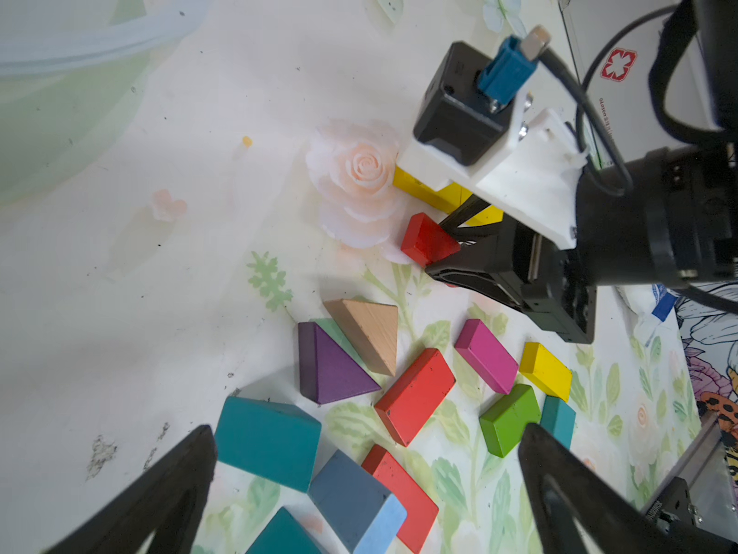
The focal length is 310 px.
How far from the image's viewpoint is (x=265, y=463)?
15.7cm

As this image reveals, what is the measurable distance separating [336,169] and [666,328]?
583mm

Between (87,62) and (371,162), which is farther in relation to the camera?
(371,162)

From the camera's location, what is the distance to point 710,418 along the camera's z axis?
0.54m

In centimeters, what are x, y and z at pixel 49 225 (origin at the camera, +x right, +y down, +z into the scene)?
(-14.9, -2.2, 14.5)

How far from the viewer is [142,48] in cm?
17.3

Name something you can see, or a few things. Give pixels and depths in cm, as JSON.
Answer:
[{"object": "purple triangle", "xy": [330, 374], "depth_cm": 17.3}]

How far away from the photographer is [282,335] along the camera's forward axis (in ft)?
0.63

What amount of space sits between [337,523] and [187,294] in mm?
133

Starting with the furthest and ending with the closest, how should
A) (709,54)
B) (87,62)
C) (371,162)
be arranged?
(371,162) → (87,62) → (709,54)

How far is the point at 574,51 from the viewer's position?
0.45 metres

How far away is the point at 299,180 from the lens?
210mm

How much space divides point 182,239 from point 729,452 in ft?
2.89

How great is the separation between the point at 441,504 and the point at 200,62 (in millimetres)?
326

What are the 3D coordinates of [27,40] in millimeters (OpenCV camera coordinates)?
(-166, -108, 148)

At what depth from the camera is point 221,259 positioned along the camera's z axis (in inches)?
7.08

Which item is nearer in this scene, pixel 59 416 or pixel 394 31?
pixel 59 416

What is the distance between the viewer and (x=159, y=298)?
163 millimetres
